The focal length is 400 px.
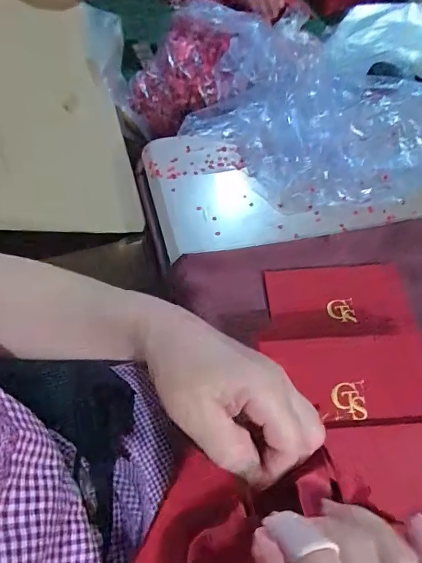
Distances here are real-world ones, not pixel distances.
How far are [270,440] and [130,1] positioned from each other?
4.276 ft

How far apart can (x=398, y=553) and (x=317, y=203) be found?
0.36 meters

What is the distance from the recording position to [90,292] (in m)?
0.29

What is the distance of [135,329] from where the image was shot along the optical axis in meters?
0.25

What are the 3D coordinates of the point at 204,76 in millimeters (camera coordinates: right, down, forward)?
(-10, -344, 725)

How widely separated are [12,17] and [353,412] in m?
0.94

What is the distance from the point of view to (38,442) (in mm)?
237

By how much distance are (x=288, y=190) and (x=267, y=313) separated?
0.498 feet

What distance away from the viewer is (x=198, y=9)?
729 mm

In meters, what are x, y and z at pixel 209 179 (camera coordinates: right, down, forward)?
(-0.001, -0.118, 0.489)

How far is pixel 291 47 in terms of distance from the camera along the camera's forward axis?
716 millimetres

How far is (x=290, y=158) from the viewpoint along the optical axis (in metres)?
0.47

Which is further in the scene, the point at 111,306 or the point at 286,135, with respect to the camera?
the point at 286,135

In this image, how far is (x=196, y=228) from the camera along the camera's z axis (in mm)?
449

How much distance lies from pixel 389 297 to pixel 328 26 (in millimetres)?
930

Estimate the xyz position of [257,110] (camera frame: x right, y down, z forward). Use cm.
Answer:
(5.7, -20.1, 50.1)

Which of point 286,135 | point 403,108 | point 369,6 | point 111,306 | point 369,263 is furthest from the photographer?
point 369,6

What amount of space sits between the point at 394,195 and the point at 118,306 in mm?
355

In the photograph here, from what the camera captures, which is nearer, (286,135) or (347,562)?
(347,562)

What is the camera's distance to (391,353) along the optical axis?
36.0cm

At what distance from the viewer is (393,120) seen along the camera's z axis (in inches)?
21.03

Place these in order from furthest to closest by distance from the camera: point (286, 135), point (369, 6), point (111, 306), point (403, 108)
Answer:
point (369, 6), point (403, 108), point (286, 135), point (111, 306)

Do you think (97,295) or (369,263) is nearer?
(97,295)
